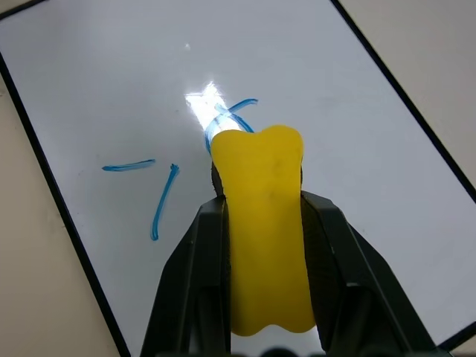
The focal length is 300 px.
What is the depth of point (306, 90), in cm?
16.9
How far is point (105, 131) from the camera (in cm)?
16.1
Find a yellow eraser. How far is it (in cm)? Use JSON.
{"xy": [258, 163], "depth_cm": 9.3}
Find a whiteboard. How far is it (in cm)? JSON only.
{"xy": [106, 72], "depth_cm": 16.6}
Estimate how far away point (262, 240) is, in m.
0.088
